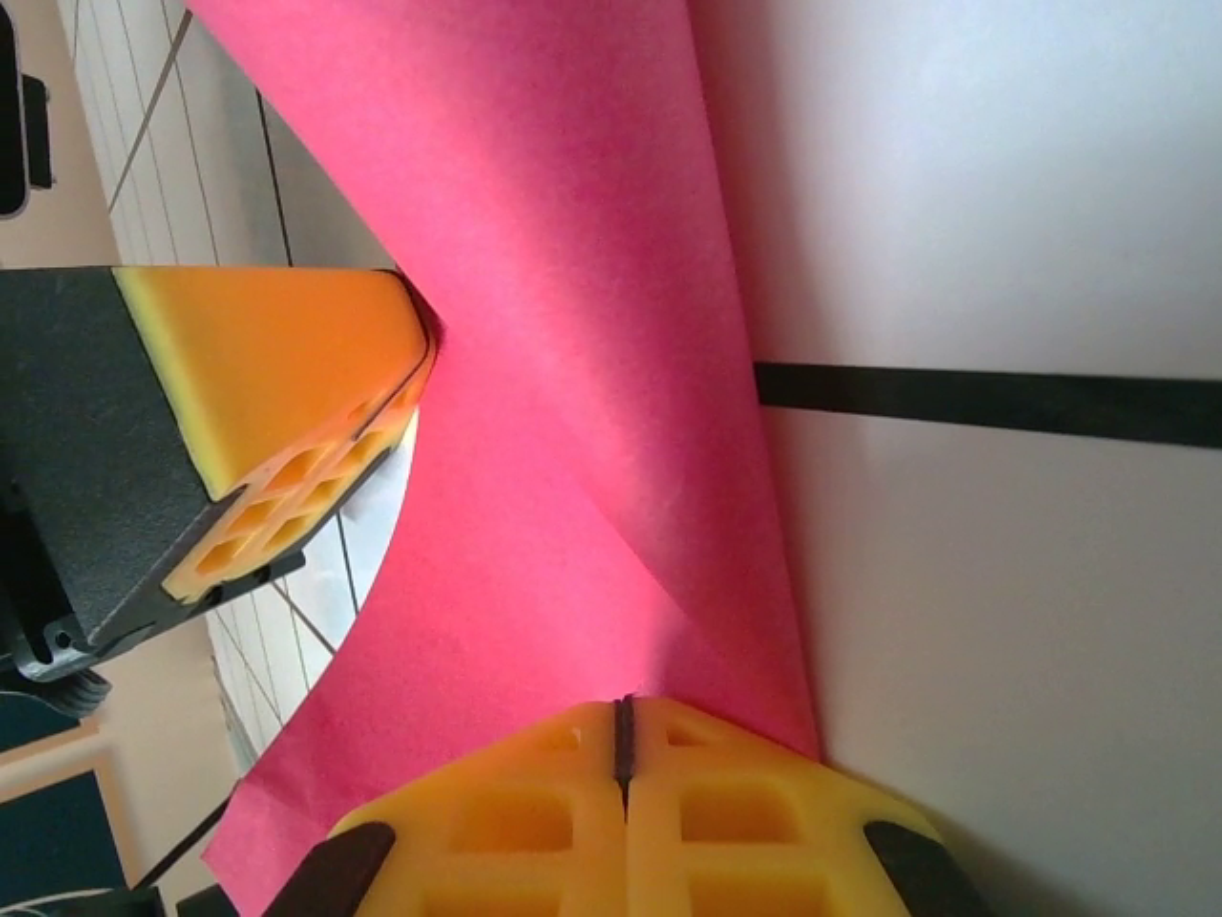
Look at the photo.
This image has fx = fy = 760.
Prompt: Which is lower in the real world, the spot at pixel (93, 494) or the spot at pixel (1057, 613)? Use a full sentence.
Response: Of the spot at pixel (93, 494) and the spot at pixel (1057, 613), the spot at pixel (1057, 613) is lower.

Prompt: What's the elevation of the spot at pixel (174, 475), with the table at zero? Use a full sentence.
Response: Relative to the table, the height of the spot at pixel (174, 475) is 4.3 centimeters.

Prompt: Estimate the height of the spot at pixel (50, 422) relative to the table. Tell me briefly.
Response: The spot at pixel (50, 422) is 5.6 centimeters above the table.

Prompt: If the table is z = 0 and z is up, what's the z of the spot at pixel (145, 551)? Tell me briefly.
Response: The spot at pixel (145, 551) is 4.8 centimeters above the table.

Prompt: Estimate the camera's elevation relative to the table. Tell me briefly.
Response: The camera is 5.2 centimeters above the table.

